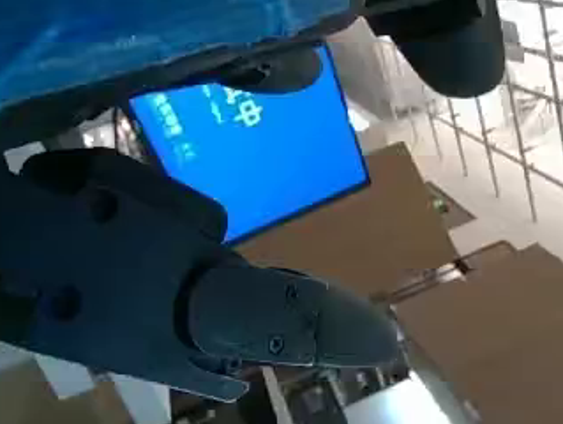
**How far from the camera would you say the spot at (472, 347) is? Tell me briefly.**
2.96 m, roughly.

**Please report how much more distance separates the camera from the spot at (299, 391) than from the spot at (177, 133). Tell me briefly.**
by 2.10 m

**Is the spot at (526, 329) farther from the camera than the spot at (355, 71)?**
no

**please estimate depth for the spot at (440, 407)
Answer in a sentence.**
The depth is 2.93 m.

